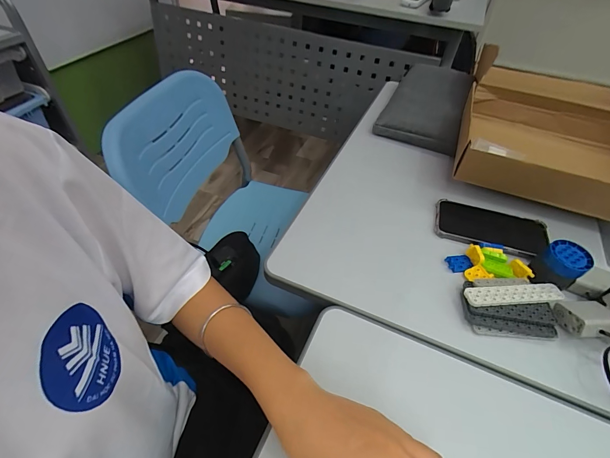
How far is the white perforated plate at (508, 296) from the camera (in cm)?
40.8
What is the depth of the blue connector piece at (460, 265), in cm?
45.7
